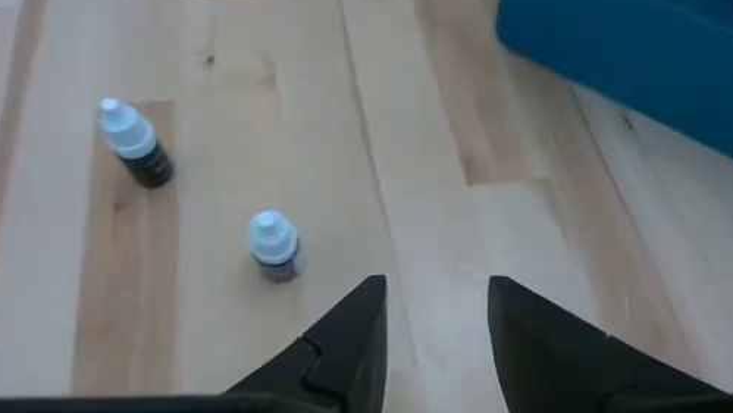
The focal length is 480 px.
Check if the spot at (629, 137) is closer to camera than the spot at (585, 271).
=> No.
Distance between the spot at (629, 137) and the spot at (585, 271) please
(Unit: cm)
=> Taking depth into account, the spot at (629, 137) and the spot at (585, 271) are 8.9cm apart.
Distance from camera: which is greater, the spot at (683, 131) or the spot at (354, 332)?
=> Of the spot at (683, 131) and the spot at (354, 332), the one with the larger depth is the spot at (683, 131).
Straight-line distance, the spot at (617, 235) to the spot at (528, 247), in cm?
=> The 3D distance between the spot at (617, 235) and the spot at (528, 247) comes to 4.7cm.
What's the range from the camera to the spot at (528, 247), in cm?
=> Measured from the camera, the spot at (528, 247) is 22.2cm away.
